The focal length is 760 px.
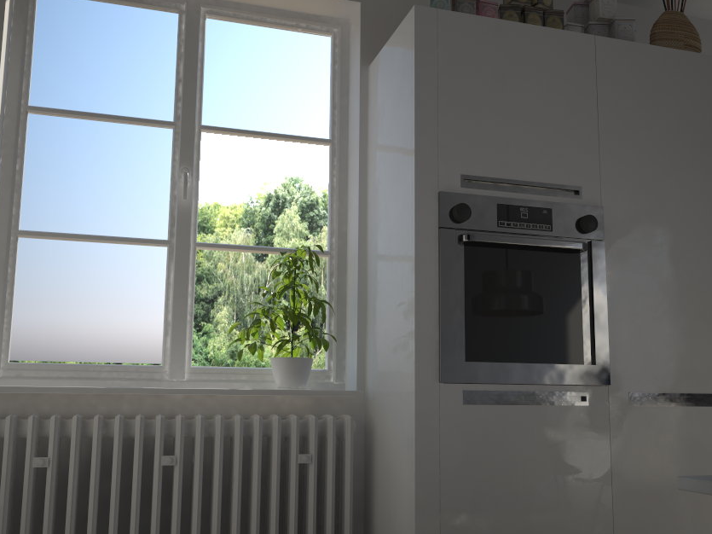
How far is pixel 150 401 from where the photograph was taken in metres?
2.57

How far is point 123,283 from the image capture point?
2.79m

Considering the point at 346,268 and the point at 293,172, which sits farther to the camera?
the point at 293,172

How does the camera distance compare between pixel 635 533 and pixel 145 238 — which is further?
pixel 145 238

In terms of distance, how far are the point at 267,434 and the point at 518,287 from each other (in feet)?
3.21

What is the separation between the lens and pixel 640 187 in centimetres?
267

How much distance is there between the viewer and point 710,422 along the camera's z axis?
8.52 ft

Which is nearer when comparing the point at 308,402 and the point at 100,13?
the point at 308,402

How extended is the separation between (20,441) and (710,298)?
7.88 feet

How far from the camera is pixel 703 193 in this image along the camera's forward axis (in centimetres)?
275

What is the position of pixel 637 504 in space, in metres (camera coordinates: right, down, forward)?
(0.93, 0.78, 2.47)

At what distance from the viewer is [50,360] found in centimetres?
267

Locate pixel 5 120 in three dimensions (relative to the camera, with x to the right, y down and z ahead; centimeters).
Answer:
(-126, -52, 273)

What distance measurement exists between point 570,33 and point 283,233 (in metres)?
9.83

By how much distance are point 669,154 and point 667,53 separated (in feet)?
1.28

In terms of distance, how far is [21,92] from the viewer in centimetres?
277

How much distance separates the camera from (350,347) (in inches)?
114

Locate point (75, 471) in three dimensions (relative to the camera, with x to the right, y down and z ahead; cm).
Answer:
(-87, 63, 233)

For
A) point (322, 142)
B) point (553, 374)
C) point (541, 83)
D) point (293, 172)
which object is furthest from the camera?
point (293, 172)

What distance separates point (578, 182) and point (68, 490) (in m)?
1.94

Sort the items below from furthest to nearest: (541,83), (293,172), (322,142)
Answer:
(293,172) → (322,142) → (541,83)

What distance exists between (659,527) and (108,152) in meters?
2.35

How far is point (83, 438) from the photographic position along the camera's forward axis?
94.7 inches
